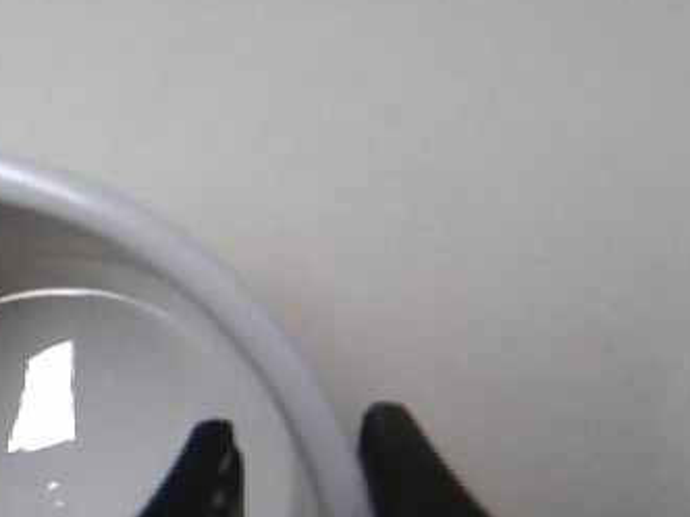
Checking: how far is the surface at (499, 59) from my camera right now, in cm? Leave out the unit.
20.7
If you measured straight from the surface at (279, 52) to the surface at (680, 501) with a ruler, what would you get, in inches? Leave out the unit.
4.5
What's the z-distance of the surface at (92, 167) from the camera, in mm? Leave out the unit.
193
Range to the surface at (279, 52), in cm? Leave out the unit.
20.1
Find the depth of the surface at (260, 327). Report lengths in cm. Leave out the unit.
9.9
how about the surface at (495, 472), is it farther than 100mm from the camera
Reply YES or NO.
YES
